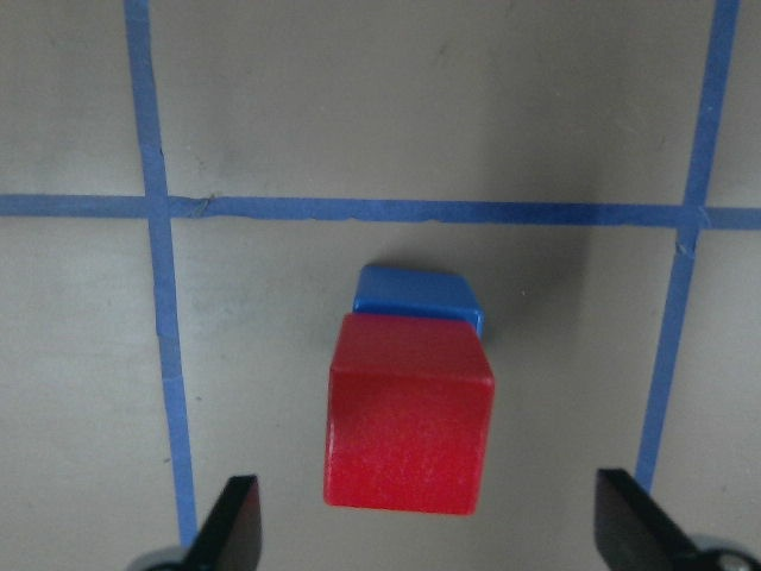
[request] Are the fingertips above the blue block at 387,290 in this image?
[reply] no
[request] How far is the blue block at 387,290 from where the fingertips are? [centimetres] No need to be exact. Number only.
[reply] 8
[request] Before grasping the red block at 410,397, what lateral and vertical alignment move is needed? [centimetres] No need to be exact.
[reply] left: 0, then up: 2
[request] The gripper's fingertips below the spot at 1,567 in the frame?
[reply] no
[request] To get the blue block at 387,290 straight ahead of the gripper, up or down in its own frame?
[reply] up
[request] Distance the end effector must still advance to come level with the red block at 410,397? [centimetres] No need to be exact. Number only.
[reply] 1
